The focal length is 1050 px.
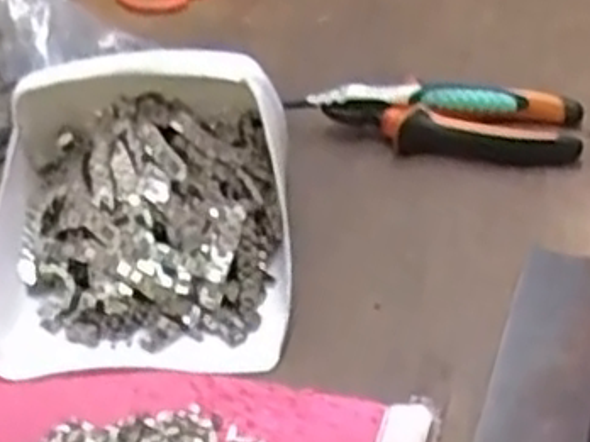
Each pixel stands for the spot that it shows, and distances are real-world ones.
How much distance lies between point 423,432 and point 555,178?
0.200 meters

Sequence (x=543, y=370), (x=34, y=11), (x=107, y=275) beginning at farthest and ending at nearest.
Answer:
(x=34, y=11) > (x=107, y=275) > (x=543, y=370)

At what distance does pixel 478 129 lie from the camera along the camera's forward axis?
1.999 ft

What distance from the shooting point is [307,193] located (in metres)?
0.605

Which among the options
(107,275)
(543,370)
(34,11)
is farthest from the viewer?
(34,11)

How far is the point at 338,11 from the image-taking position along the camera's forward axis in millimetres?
768

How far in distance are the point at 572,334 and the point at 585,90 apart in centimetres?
22.7

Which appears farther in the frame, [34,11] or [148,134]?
[34,11]

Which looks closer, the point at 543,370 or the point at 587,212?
the point at 543,370

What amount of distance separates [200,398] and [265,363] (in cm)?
4.1

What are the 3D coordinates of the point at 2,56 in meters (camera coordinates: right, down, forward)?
(-0.183, -0.103, 0.678)

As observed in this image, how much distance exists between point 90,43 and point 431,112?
242 mm

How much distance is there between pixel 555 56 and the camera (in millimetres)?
686

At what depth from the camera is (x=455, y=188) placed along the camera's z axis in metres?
0.597

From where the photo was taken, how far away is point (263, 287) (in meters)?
0.540

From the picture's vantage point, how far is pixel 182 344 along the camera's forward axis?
0.524 meters

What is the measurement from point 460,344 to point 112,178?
0.644 feet

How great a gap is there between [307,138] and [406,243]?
0.365 ft

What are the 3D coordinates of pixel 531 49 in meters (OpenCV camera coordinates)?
(0.157, -0.113, 0.692)

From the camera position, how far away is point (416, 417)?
465mm

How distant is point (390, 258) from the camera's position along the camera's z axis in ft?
1.840

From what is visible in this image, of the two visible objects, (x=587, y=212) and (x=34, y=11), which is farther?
(x=34, y=11)

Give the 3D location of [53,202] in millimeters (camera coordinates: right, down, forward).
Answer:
(-127, -10, 565)
